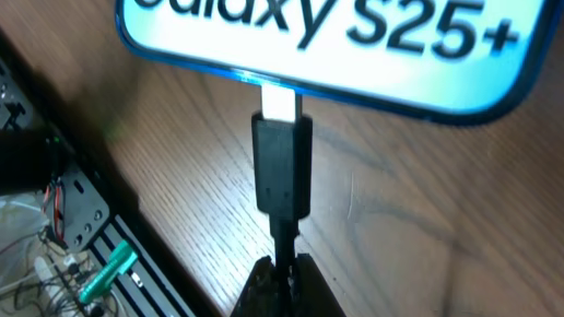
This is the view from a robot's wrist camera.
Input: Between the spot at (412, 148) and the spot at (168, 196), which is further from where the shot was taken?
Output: It's the spot at (168, 196).
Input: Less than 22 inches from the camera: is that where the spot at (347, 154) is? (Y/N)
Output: Y
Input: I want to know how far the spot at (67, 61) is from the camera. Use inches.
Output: It's about 14.7 inches away.
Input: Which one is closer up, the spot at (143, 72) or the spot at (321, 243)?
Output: Pretty sure it's the spot at (321, 243).
